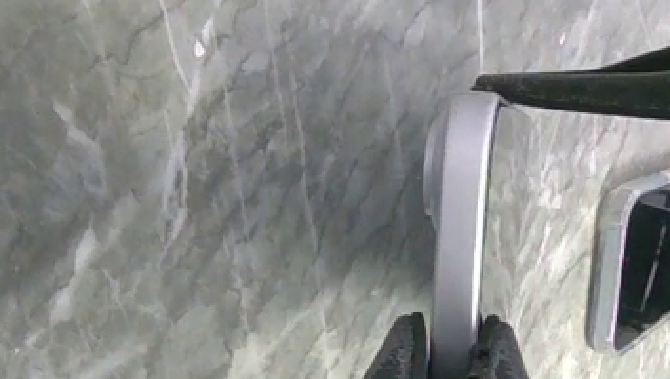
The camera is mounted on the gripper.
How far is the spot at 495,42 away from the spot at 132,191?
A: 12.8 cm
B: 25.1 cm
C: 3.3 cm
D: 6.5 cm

A: 12.8 cm

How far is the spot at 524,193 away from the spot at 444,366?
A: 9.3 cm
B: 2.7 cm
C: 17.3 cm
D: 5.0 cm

C: 17.3 cm

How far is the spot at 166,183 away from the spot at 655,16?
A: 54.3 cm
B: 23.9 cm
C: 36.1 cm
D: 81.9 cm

B: 23.9 cm

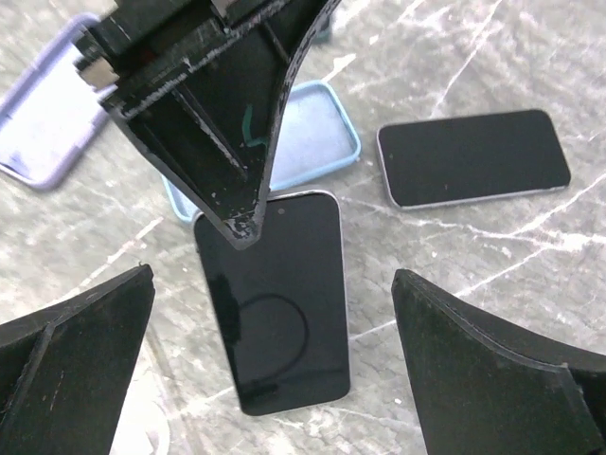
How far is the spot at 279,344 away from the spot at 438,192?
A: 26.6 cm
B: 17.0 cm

B: 17.0 cm

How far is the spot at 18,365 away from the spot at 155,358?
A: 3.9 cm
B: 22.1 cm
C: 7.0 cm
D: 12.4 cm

B: 22.1 cm

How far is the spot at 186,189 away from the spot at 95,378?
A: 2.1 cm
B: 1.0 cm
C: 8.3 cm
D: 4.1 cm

C: 8.3 cm

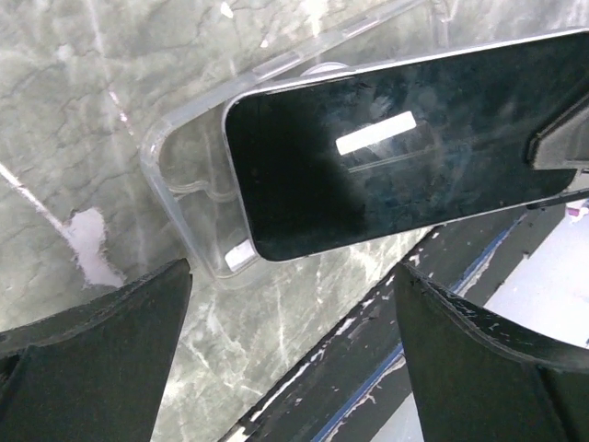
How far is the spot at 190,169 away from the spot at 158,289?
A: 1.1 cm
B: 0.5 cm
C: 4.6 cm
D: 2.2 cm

C: 4.6 cm

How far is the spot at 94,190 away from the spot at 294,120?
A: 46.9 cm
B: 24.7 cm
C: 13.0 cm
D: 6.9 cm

D: 6.9 cm

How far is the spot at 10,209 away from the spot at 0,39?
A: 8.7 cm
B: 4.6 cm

B: 4.6 cm

